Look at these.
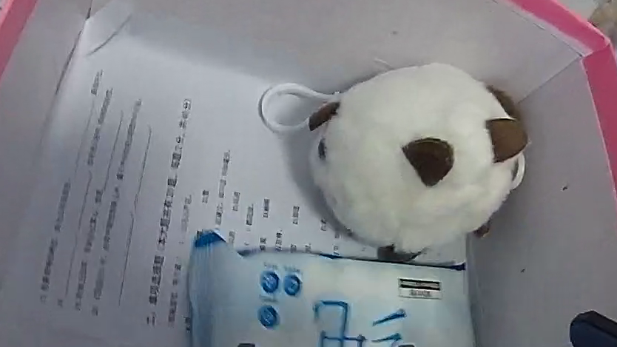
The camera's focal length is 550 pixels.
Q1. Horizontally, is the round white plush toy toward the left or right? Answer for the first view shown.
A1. Right

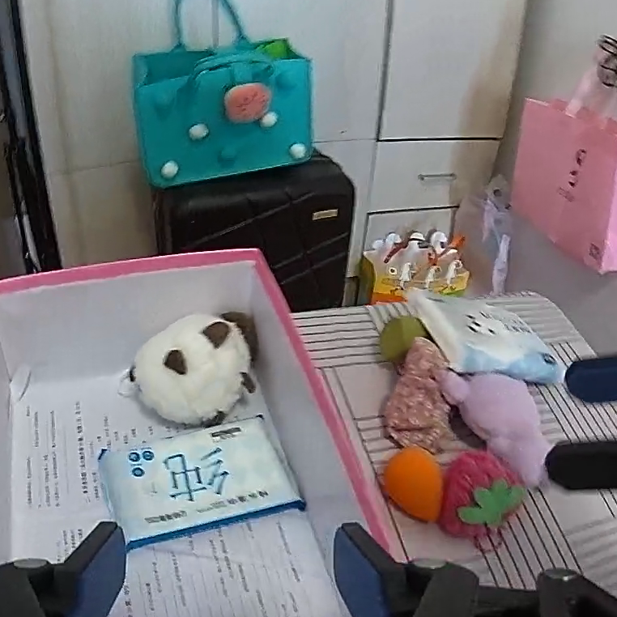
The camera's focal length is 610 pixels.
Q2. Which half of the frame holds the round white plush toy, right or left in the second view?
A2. Left

